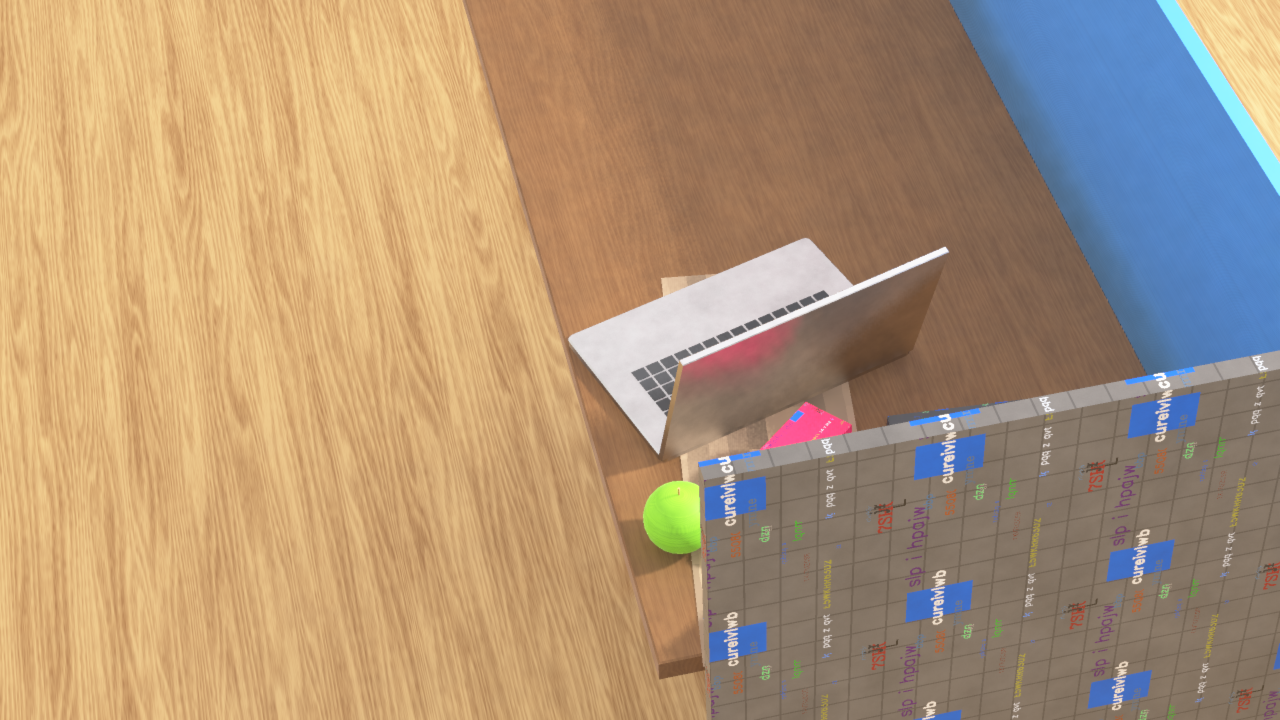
Which is at less depth: the spot at <784, 717> or the laptop seen at <759, 355>?
=> the spot at <784, 717>
Which is at less depth: the spot at <710, 186> or the spot at <764, 354>?
=> the spot at <764, 354>
Which is at less depth: the spot at <709, 331> or the spot at <806, 20>?
=> the spot at <709, 331>
Find out if the spot at <698, 530> is farther than 400 centimetres from the camera
Answer yes or no.
=> no
Along the viewing direction, how far away is the spot at <1243, 205>? Round it. Don't use digits.
=> two hundred fifty-six centimetres
